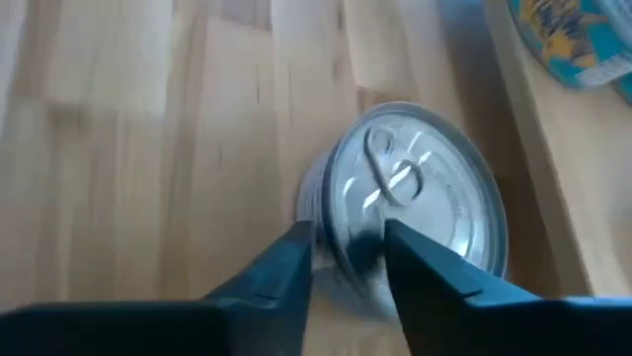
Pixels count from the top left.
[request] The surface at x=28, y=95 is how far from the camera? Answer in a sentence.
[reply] I'd say 101 mm.
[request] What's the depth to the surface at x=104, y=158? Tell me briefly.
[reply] Depth: 106 mm.
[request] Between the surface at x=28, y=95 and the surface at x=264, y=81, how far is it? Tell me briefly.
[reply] roughly 81 mm
